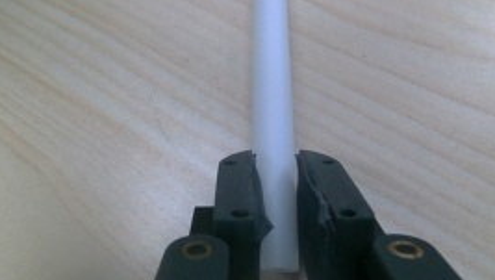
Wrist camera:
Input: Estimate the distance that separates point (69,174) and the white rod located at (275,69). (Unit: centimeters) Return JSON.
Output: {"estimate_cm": 7.1}
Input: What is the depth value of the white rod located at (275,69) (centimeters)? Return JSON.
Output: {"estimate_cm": 12.6}
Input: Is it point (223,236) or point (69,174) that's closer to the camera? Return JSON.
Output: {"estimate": "point (223,236)"}
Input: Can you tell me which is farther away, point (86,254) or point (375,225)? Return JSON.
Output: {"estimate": "point (86,254)"}
